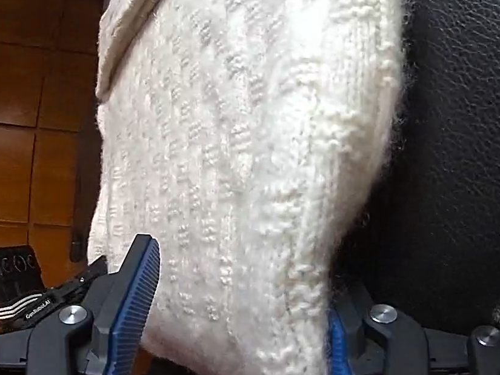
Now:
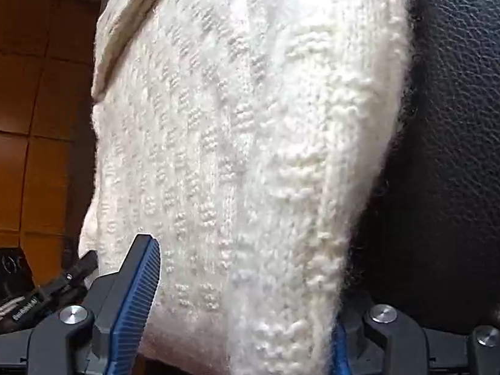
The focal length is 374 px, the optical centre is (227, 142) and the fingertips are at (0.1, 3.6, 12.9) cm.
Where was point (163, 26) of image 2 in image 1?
[163, 32]
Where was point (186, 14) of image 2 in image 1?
[186, 24]
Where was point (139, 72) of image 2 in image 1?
[141, 77]
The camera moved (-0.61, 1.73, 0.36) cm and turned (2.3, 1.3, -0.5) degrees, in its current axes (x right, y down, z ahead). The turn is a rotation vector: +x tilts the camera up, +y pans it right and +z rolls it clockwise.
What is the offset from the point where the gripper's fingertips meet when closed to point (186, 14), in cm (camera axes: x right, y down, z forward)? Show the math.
Match in image 1: (186, 24)
Lens distortion: small
With the camera's turn undone = (186, 24) rotated by (-2.3, -1.3, 0.5) degrees = (179, 40)
Parallax in y = 40 − 14 = 26 px
Pixels from centre = 40 − 142 = -102 px
Depth = (focal length × move down − pixels from centre × move ahead) ÷ parallax = (374 × 1.73 − (-102) × 0.36) ÷ 26 = (647.02 − (-36.72)) ÷ 26 = 683.74 ÷ 26 = 26.3 cm
Right of the camera ≈ -3.0 cm
Down from the camera ≈ -9.4 cm
Offset = (right, down, depth) − fingertips = (-3.0, -9.4, 26.3) − (0.1, 3.6, 12.9) = (-3.1, -13.0, 13.4) cm
Between the fingers? no
